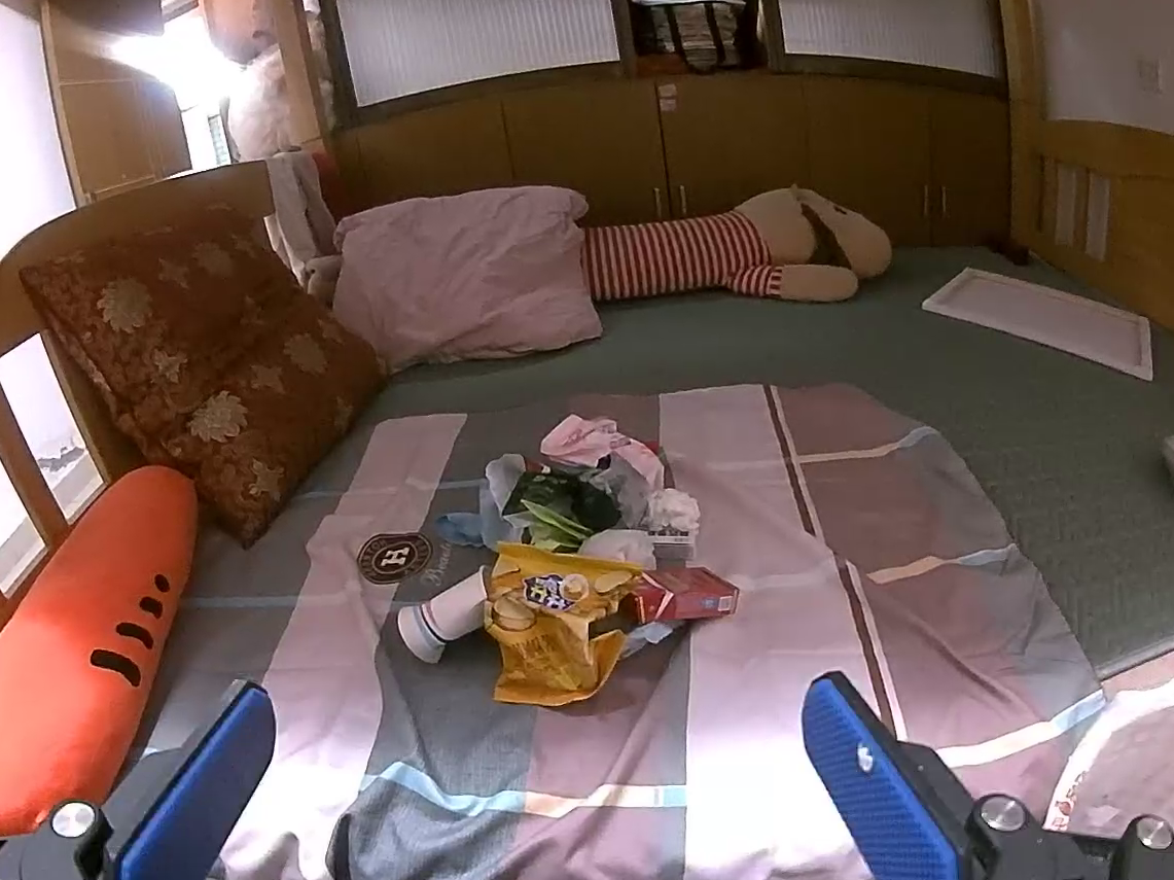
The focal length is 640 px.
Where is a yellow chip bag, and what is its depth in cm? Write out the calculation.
Position in the image: (542, 611)
Edges: (540, 704), (567, 555)
Size in the image = √((567 − 540)² + (704 − 555)²) = 151 px
Real size ≈ 11.5 cm
Distance from the camera = focal length × real size ÷ size in the image = 640 × 11.5 ÷ 151 = 48.7 cm
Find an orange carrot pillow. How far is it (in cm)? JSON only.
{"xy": [50, 704], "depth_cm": 38.3}
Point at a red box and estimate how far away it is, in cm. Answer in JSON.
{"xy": [674, 593], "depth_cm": 47.6}
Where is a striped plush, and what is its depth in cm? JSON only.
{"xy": [719, 248], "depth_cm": 117.5}
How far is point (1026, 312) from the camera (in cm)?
95.6
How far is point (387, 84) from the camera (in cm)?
136.4
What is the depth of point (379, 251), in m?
1.112
